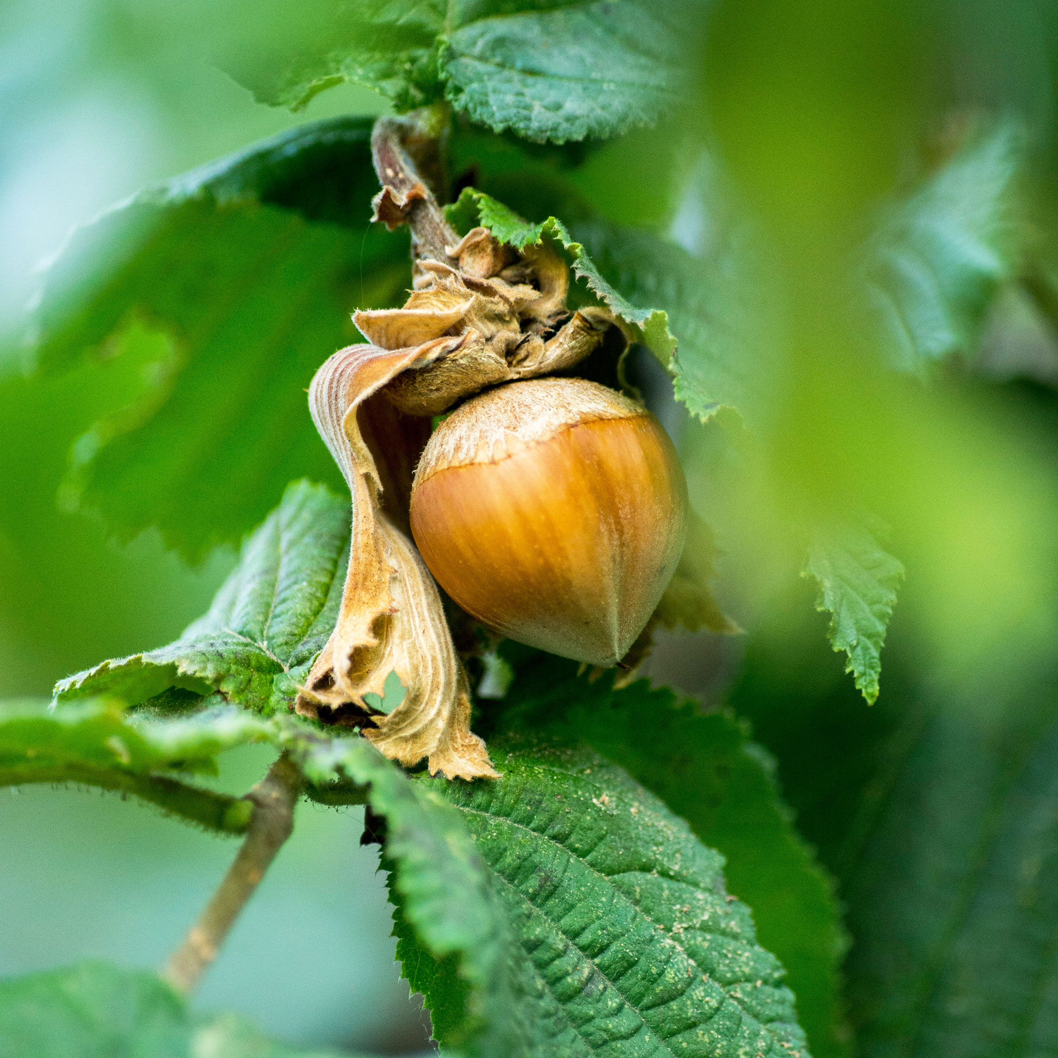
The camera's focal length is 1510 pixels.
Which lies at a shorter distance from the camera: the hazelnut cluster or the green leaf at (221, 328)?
hazelnut cluster
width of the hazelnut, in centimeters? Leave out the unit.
1.8
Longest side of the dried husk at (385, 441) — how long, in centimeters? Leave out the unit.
4.0
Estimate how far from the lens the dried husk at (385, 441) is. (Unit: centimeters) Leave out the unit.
10.2
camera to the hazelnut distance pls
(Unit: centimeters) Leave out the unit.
9.3
